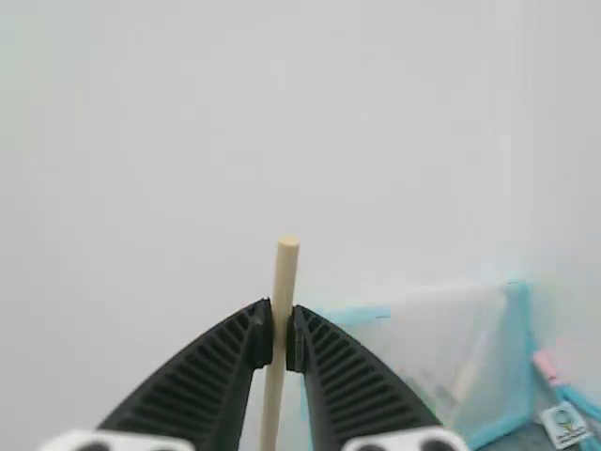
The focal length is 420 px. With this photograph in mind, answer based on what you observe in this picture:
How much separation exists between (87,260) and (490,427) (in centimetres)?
33.2

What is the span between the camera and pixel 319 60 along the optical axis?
32.1 centimetres

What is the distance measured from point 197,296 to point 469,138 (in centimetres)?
27.3

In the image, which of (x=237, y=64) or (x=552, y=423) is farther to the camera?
(x=552, y=423)

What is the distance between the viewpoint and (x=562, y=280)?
357 millimetres

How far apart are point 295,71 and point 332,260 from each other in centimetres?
14.2

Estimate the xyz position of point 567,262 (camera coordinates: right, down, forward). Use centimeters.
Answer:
(21.4, 3.0, 35.3)

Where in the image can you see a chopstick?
(286, 258)

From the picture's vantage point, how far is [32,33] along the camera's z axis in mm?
239

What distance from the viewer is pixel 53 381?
244mm

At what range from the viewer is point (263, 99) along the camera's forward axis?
0.298 metres

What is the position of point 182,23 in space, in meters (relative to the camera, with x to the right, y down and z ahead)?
(-0.083, -0.132, 0.276)

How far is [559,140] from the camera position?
0.362 metres

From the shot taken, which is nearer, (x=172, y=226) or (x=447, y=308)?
(x=172, y=226)

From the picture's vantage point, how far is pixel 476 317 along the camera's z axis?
36.0 centimetres

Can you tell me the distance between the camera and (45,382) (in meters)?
0.242

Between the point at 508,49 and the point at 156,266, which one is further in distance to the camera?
the point at 508,49

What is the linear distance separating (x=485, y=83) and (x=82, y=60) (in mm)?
332
